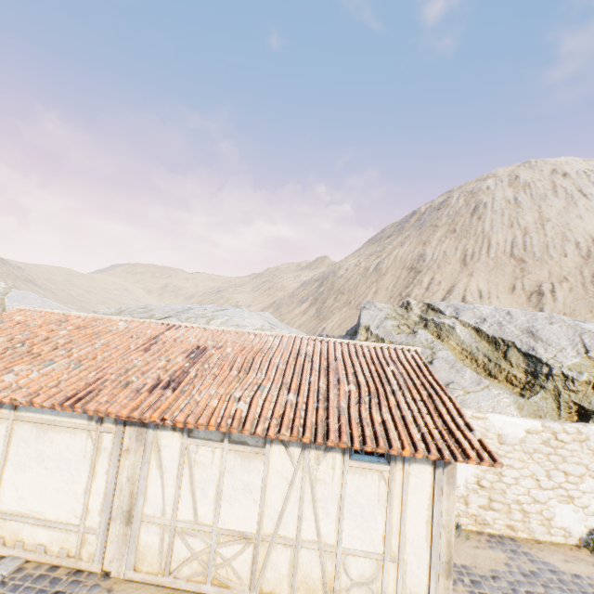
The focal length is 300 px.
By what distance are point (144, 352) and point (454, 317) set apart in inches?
555

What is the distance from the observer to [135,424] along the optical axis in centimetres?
560

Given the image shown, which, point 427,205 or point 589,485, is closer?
point 589,485

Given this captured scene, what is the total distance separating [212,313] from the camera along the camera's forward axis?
73.0 ft

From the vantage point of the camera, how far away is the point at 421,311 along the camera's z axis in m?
17.3

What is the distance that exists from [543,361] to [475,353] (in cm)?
247

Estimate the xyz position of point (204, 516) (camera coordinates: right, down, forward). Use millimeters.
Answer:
(-1660, 3946, 5340)

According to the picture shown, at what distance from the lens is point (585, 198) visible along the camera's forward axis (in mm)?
48562

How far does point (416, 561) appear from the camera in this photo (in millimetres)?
5020

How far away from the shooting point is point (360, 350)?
809cm

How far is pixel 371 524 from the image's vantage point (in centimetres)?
513

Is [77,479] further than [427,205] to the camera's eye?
No

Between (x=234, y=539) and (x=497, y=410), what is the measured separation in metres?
8.82

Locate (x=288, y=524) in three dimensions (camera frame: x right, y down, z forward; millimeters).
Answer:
(-155, 4010, 5227)

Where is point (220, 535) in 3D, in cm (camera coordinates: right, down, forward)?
(-136, 424, 529)

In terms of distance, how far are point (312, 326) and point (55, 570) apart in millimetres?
41199

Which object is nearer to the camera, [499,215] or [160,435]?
[160,435]

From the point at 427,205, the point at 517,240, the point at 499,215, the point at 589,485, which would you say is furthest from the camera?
the point at 427,205

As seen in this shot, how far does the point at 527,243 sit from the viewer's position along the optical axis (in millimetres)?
40938

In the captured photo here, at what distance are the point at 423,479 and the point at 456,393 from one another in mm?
6077

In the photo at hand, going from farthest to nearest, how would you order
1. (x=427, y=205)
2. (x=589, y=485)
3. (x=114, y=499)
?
(x=427, y=205) → (x=589, y=485) → (x=114, y=499)

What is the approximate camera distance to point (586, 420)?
9.73 m

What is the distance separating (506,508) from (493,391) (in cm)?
351
